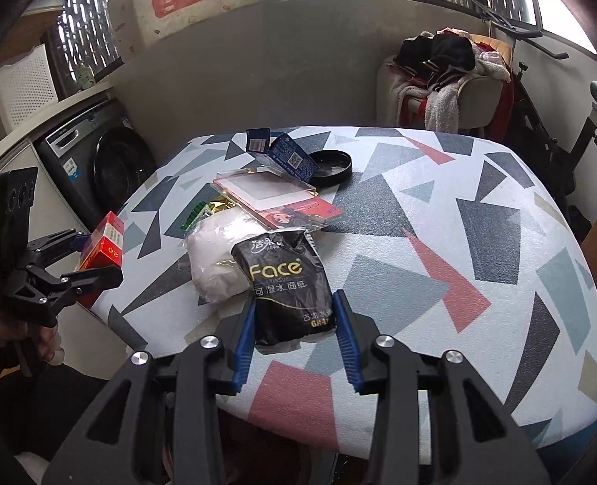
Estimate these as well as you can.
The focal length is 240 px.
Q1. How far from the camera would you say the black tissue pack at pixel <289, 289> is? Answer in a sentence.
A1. From the lens, the black tissue pack at pixel <289, 289> is about 11.0 cm away.

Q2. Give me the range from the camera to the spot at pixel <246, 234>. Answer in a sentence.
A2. From the lens, the spot at pixel <246, 234> is about 22.8 cm away.

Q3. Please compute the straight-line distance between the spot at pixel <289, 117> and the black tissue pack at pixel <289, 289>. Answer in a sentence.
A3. The vector from the spot at pixel <289, 117> to the black tissue pack at pixel <289, 289> has a length of 122.3 cm.

